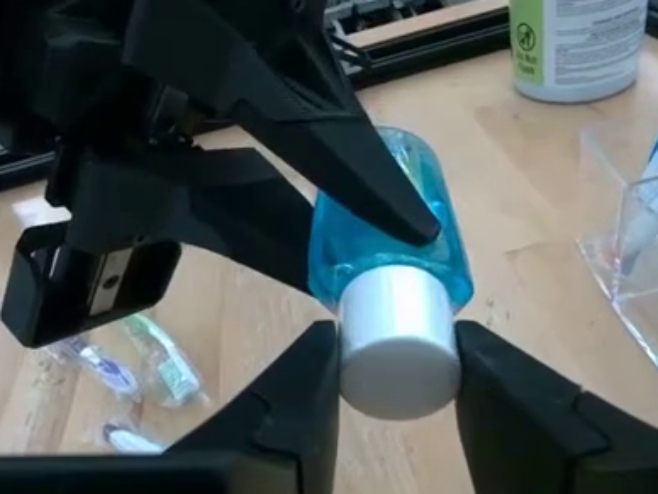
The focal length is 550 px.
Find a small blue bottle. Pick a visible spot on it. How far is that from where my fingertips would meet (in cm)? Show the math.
Where the fingertips would meet: at (392, 341), depth ~ 10.9 cm
Small blue bottle: at (392, 286), depth ~ 10.5 cm
Ahead = object depth - fingertip depth = 10.5 - 10.9 = -0.4 cm
Right of the fingertips ~ 0.0 cm
Down from the fingertips ~ -1.1 cm
Total distance = sqrt(ahead**2 + right**2 + down**2) = sqrt((-0.4)**2 + 0.0**2 + (-1.1)**2) = 1.2 cm
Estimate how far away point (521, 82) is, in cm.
49.3
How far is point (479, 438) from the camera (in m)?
0.09
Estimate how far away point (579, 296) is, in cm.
30.8
